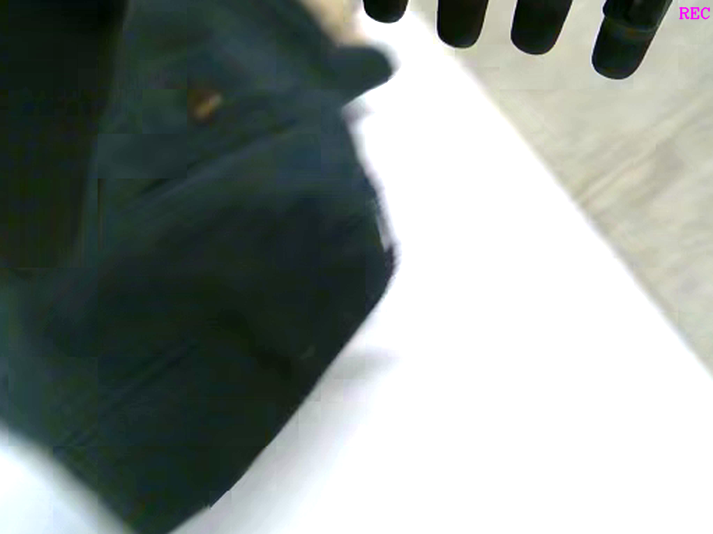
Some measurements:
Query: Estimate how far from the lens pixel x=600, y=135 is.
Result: 0.619 m.
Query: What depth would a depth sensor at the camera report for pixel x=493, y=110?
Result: 0.695 m.
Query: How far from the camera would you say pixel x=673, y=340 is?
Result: 0.568 m.
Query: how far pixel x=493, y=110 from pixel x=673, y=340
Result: 0.341 m.
